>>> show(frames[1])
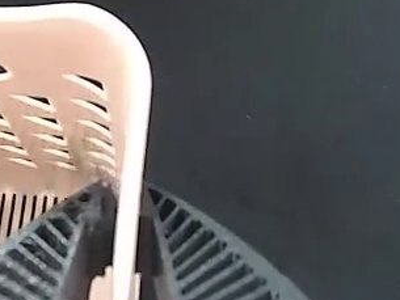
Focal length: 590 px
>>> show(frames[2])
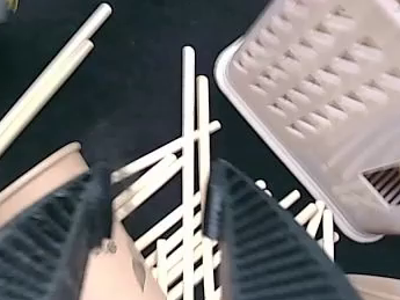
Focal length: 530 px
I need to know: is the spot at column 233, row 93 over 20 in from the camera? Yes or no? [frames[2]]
No
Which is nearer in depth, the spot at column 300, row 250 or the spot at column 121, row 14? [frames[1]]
spot at column 300, row 250
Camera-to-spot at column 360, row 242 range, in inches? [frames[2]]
12.8
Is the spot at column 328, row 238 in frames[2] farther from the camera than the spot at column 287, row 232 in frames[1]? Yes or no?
Yes
